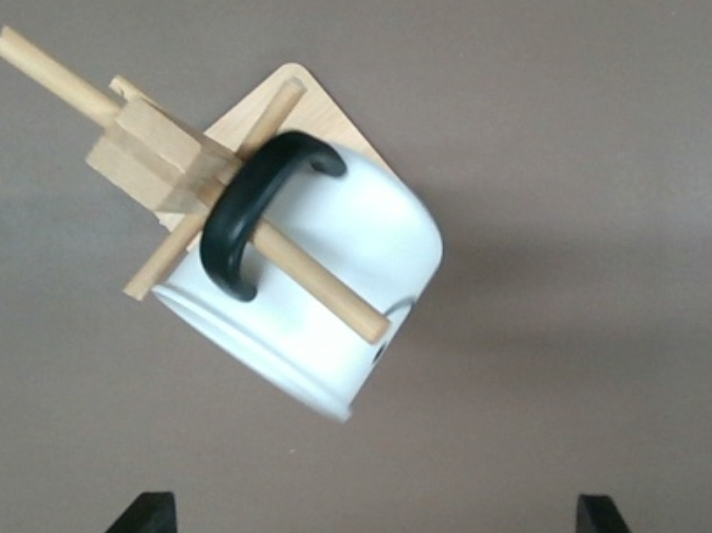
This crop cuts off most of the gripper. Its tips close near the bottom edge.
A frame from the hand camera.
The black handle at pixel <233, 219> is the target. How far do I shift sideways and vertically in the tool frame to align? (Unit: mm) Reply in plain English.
The sideways and vertical offset from the gripper's axis to the black handle at pixel <233, 219> is 49 millimetres to the left and 75 millimetres up.
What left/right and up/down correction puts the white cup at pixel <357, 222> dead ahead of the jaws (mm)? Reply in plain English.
Go 14 millimetres to the left and 73 millimetres up.
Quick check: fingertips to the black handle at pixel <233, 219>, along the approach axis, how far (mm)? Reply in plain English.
Close to 59 millimetres.
